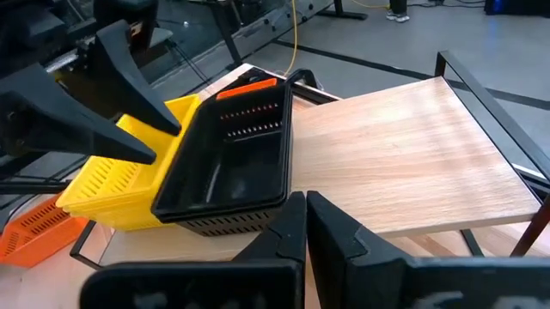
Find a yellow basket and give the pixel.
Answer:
(113, 189)

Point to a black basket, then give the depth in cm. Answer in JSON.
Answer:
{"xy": [229, 172], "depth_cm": 31.8}

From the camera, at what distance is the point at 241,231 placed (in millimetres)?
259

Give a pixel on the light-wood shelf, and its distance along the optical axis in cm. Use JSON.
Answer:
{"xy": [404, 154], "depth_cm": 27.5}

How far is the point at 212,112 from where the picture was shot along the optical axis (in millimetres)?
339

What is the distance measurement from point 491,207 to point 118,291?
0.258m

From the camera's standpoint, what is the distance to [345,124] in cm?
33.8

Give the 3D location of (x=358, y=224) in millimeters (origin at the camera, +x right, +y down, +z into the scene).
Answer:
(21, 19, 76)

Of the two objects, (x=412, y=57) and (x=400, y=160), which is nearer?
(x=400, y=160)

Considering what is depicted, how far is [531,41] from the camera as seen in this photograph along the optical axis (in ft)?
6.373

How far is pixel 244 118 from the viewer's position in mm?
339

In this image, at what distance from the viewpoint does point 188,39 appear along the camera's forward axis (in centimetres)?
348.9

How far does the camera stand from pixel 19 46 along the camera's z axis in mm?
124

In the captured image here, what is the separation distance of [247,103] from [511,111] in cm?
180.0

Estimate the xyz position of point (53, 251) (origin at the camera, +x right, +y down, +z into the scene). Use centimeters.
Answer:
(-45.9, 19.9, 55.9)

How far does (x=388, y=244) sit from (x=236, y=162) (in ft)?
0.896

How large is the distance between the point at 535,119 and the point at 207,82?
9.169 ft

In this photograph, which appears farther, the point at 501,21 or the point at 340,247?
the point at 501,21

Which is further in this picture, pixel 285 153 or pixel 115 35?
pixel 285 153

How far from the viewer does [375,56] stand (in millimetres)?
2518
